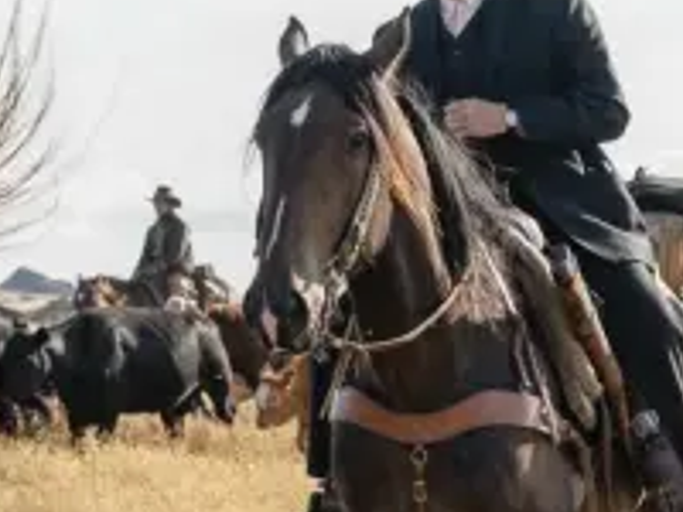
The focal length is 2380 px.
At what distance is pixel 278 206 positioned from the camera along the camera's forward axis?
629 cm

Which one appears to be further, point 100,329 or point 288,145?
point 100,329

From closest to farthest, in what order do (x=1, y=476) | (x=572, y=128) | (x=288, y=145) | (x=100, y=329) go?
(x=288, y=145) < (x=572, y=128) < (x=1, y=476) < (x=100, y=329)

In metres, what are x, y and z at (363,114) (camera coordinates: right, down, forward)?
(0.06, -0.39, 6.58)

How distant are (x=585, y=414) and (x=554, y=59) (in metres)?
1.24

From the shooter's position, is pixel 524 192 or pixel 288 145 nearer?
pixel 288 145

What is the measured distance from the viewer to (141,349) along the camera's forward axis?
26036 millimetres

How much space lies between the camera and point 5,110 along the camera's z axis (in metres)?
8.01

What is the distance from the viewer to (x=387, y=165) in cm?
667

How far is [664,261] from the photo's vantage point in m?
9.16

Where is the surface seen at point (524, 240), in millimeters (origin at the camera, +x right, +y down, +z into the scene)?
(548, -45, 7390)

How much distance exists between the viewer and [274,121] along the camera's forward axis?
651cm

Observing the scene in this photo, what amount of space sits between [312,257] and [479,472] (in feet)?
3.29

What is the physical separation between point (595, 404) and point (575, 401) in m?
0.16

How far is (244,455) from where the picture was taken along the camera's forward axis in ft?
75.3

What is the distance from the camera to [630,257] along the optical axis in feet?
25.9

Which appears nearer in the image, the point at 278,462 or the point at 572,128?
the point at 572,128

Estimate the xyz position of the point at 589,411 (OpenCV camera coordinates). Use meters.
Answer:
(0.75, 0.47, 7.40)

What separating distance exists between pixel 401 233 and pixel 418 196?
4.9 inches

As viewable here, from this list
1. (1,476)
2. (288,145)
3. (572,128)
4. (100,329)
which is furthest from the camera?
(100,329)

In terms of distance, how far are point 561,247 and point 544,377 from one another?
469 millimetres

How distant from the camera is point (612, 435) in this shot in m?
7.61

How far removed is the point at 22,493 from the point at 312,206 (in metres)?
12.0
